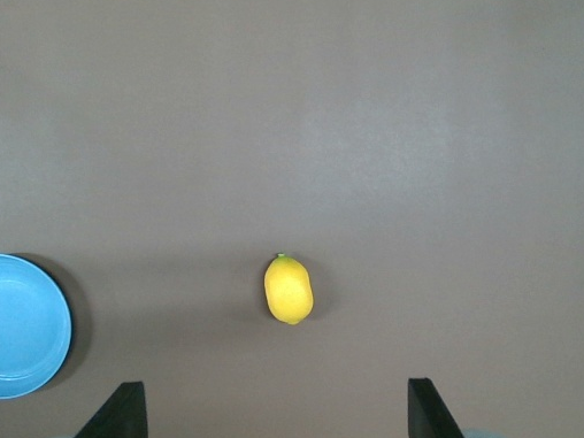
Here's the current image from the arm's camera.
1. What depth would a depth sensor at the camera report for the spot at column 112, row 145?
61.2 centimeters.
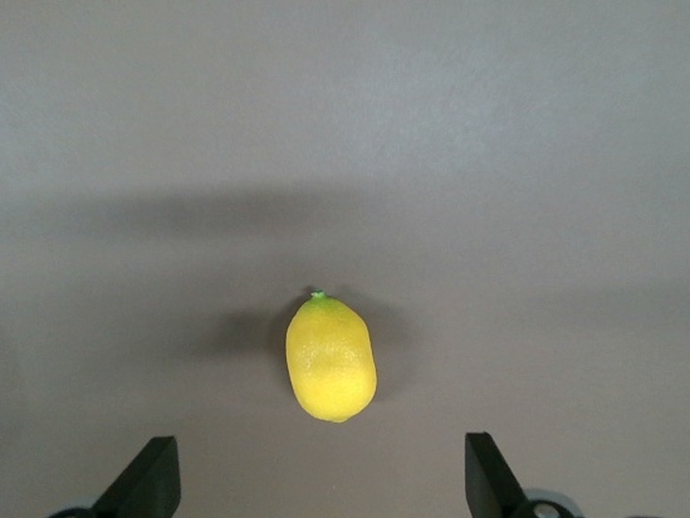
2. What depth would a depth sensor at the camera report for the spot at column 210, row 122?
33.7 centimeters.
